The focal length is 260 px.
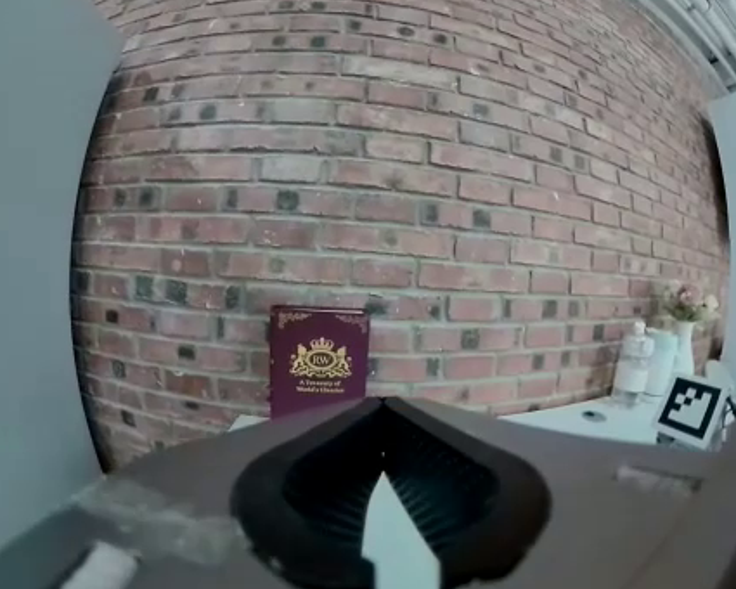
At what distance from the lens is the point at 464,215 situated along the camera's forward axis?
1.482ft

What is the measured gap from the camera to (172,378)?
1.431 ft

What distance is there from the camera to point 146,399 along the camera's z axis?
0.435 meters

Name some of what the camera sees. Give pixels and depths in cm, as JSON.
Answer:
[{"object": "brick wall", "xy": [404, 127], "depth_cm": 42.2}]

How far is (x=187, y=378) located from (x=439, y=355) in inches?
18.80

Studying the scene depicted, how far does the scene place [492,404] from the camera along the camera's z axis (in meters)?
0.502

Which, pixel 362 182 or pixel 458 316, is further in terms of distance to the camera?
pixel 458 316

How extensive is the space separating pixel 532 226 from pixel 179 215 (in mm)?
689

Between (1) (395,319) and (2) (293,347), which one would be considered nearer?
(2) (293,347)

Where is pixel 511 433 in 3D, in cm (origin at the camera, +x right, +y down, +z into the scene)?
(4.6, 4.6, 7.4)

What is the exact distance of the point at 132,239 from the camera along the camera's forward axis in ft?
1.311

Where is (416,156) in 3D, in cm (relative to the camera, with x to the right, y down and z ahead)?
(8.9, -25.1, 43.0)

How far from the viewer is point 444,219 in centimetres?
45.0

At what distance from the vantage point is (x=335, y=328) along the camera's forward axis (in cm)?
40.5

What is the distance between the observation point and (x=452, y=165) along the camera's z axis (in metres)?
0.438

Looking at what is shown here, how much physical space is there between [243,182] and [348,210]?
197mm

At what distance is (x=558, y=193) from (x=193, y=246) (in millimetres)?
746
